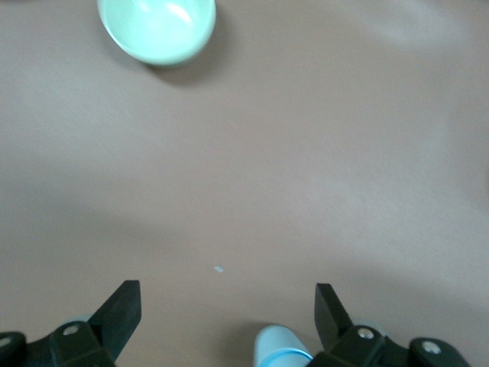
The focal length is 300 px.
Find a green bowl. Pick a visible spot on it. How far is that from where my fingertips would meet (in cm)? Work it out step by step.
Where the fingertips would meet: pixel (228, 298), depth ~ 16.4 cm
Green bowl: pixel (162, 32), depth ~ 39.9 cm
Forward = object depth - fingertip depth = 39.9 - 16.4 = 23.5 cm
Right of the fingertips ~ -10.4 cm
Down from the fingertips ~ -27.1 cm
Distance = sqrt(forward**2 + right**2 + down**2) = sqrt(23.5**2 + (-10.4)**2 + (-27.1)**2) = 37.3 cm
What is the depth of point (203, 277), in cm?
40.8
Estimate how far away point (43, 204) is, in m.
0.396
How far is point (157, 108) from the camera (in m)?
0.406
